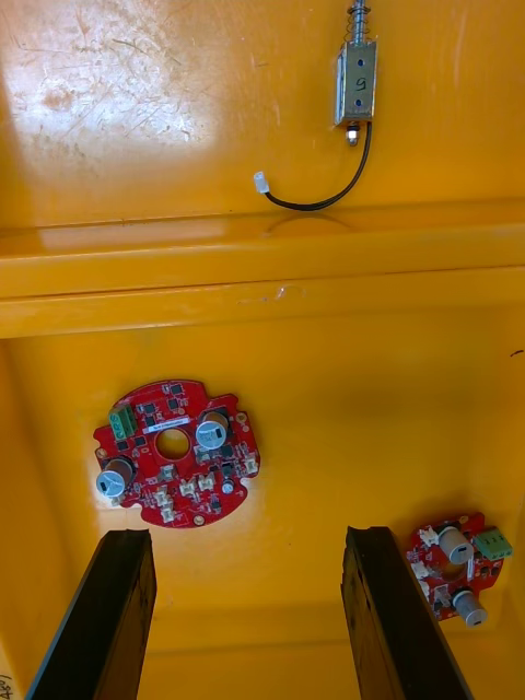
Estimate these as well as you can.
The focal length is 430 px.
Q1. Is the yellow bin @ (328,360) in excess of 100 millimeters from the lens?
A1. Yes

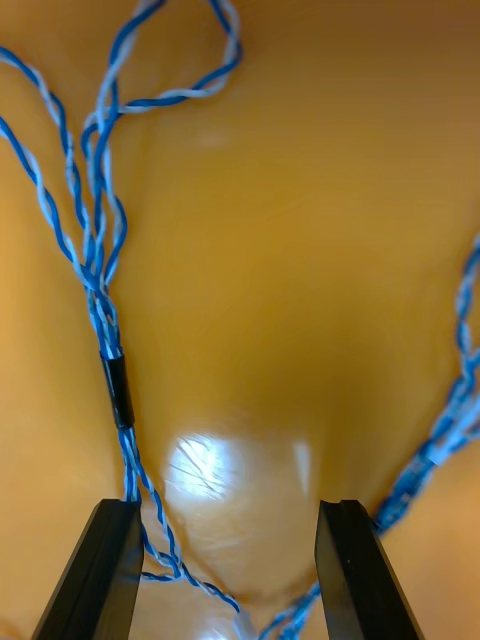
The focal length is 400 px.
Q2. Is the spot at (57,330) in excess of 45 millimeters from the lens?
A2. Yes

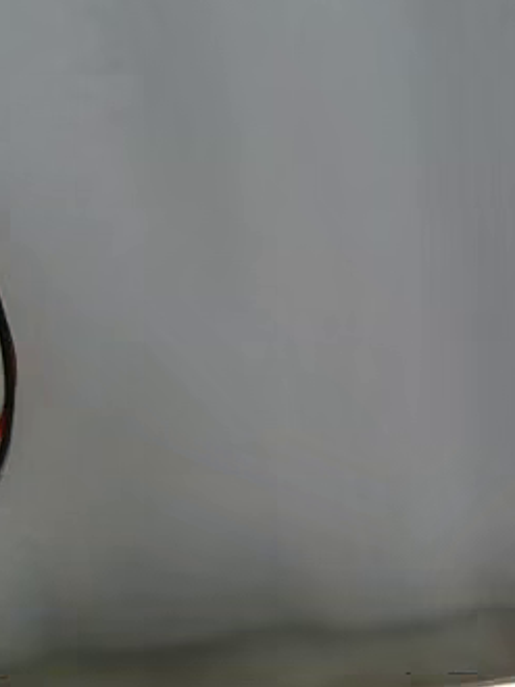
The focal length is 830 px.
Q3. Is the spot at (249,427) in excess of 70 millimeters from the lens?
A3. Yes

